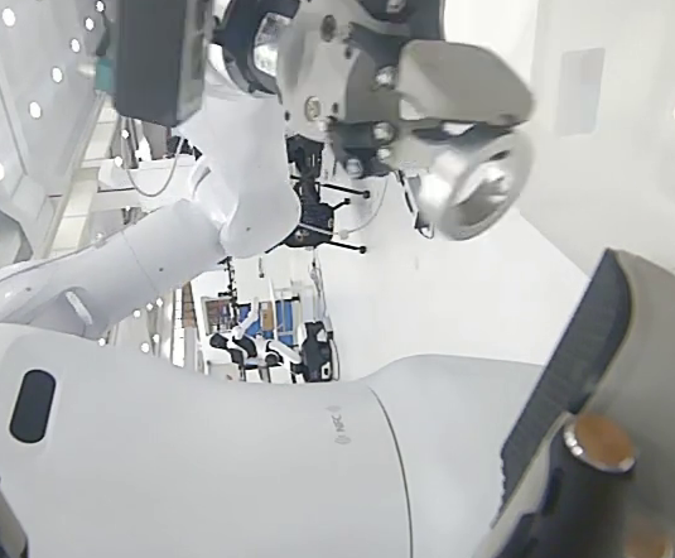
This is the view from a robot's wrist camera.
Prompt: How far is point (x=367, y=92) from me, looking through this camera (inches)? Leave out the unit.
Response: 10.8

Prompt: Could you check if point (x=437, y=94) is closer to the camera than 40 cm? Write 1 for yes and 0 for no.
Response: 1

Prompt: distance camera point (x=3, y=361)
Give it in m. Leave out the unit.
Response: 0.421

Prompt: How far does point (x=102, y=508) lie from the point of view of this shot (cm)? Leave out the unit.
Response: 37.5

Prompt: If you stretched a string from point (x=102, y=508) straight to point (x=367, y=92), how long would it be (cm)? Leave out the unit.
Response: 30.0

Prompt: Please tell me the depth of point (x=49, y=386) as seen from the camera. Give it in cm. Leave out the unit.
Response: 42.4

